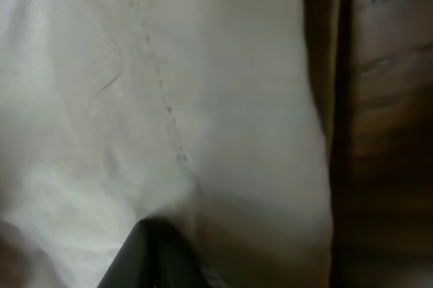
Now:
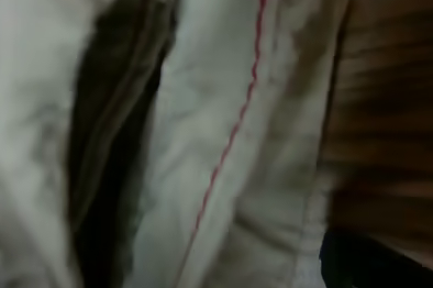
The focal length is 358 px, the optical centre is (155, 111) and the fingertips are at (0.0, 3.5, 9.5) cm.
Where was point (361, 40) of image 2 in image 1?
[386, 79]
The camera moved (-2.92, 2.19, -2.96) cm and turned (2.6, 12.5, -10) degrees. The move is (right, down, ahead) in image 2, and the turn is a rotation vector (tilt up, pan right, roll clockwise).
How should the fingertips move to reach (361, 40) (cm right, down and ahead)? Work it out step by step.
Match in image 1: (386, 79)
Lens distortion: small
Without the rotation = (386, 79) rotated by (-2.6, -12.5, 10) degrees = (288, 128)
Disparity in y = 128 - 40 = 88 px
Pixels from centre = 128 - 111 = 17 px
Depth = (focal length * move down - pixels from centre * move ahead) / disparity = (358 * 2.19 - 17 * (-2.96)) / 88 = (784.02 - (-50.32)) / 88 = 834.34 / 88 = 9.5 cm
Right of the camera = (x - centre x) * depth / focal length = (361 - 155) * 9.5 / 358 = 5.5 cm
Down from the camera = (y - centre y) * depth / focal length = (40 - 111) * 9.5 / 358 = -1.9 cm
From the fingertips = (right, down, depth) - fingertips = (5.5, -1.9, 9.5) - (0.0, 3.5, 9.5) = (5.5, -5.4, 0.0) cm
Between the fingers? no
